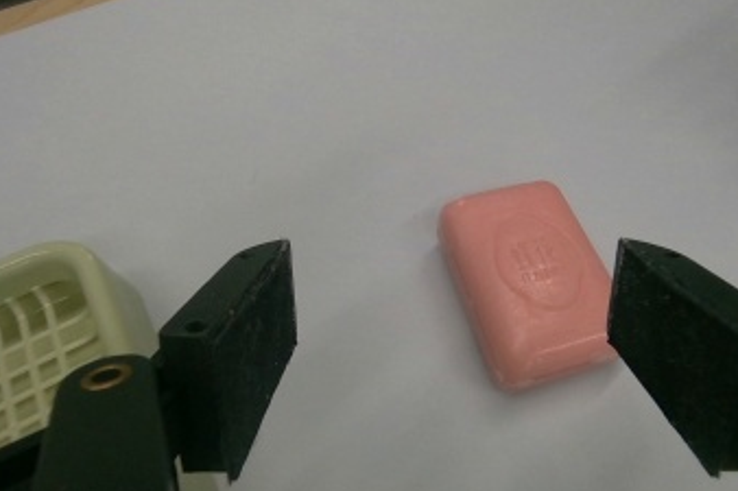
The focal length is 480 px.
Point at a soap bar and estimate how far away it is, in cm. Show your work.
Location: (529, 282)
Opposite edges: (495, 190), (569, 374)
Size in the image = sqrt((569 - 495)^2 + (374 - 190)^2) = 198 px
Actual size: about 7.6 cm
Distance = focal length * actual size / size in the image = 480 * 7.6 / 198 = 18.4 cm
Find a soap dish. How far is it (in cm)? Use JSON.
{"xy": [25, 345], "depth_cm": 16.7}
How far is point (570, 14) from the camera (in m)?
0.314
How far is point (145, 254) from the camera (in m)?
0.207
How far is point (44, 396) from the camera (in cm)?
15.8
